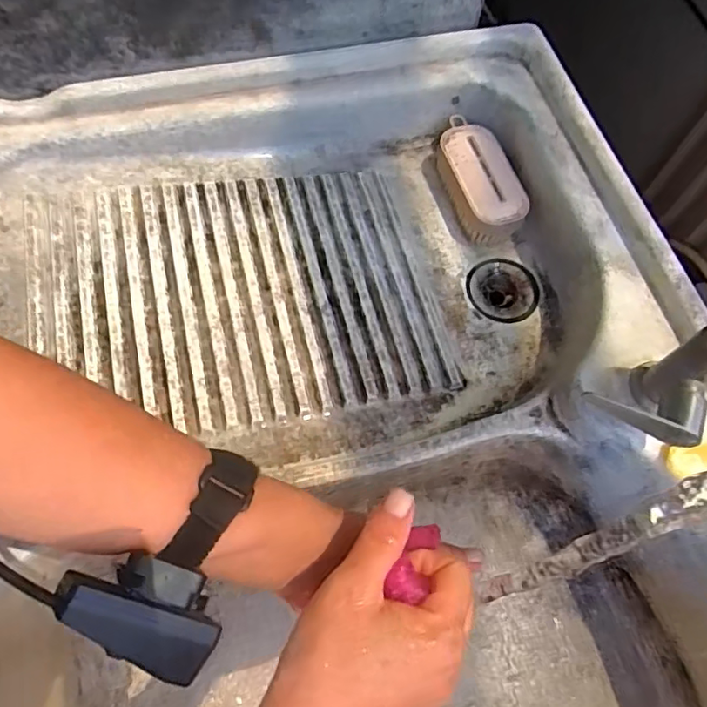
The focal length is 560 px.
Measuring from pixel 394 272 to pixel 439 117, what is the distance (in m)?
0.183

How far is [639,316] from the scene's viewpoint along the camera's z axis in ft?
1.451

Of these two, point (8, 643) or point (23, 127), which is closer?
point (8, 643)

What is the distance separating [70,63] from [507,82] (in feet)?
1.307

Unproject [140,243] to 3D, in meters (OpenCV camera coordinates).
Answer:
(-0.182, -0.094, 0.478)

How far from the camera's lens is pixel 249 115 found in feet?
1.699

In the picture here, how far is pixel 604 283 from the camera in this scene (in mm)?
454

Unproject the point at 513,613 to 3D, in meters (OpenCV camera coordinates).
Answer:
(0.146, 0.238, 0.511)

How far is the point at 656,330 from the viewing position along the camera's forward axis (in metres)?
0.437

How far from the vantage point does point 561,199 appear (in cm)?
50.8

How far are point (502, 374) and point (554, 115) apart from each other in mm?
253

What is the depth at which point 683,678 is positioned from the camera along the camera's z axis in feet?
1.488

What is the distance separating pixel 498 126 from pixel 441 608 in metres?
0.481

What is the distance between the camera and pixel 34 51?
1.515 feet

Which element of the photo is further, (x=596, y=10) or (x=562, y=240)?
(x=596, y=10)

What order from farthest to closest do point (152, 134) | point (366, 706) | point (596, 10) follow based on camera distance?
1. point (596, 10)
2. point (152, 134)
3. point (366, 706)

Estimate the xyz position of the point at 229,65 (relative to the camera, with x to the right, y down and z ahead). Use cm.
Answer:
(-11.2, -26.0, 50.5)

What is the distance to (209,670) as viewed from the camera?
18.72 inches

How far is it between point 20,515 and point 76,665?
268 mm

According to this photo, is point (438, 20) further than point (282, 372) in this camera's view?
Yes

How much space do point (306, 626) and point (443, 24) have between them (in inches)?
21.36

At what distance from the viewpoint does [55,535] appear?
0.786ft

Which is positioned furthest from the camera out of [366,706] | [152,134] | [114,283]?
[152,134]
